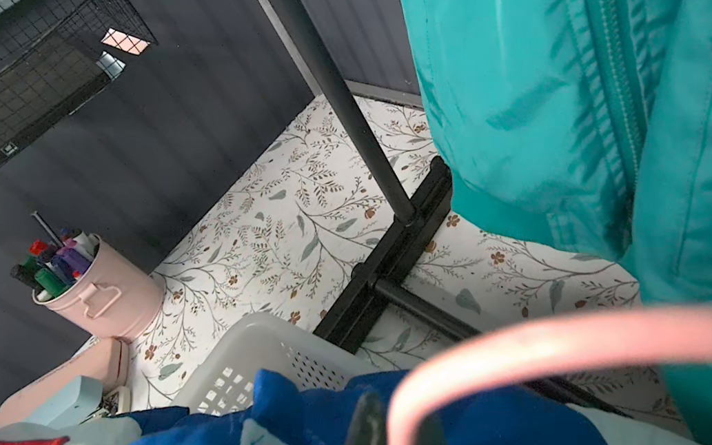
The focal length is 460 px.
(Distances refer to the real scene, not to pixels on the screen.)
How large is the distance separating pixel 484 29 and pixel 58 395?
594 millimetres

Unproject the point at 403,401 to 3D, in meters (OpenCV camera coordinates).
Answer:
(0.008, 0.026, 0.078)

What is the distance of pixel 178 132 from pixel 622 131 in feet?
2.243

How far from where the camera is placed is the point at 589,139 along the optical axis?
208mm

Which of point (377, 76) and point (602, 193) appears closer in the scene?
point (602, 193)

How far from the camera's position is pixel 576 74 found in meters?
0.186

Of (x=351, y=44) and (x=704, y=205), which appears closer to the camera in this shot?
(x=704, y=205)

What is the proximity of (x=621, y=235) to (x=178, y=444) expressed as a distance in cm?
23.9

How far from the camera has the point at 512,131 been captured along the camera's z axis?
232mm

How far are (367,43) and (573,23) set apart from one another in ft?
1.968

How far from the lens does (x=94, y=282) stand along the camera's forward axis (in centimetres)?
60.8

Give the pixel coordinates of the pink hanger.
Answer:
[622, 330]

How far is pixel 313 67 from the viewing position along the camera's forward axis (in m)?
0.386

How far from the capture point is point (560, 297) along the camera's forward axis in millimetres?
433

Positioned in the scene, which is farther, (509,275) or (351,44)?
(351,44)

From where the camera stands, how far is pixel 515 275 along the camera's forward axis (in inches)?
18.40

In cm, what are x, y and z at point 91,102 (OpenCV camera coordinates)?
(-35.9, -15.9, 66.3)

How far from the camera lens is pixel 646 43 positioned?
0.176 meters
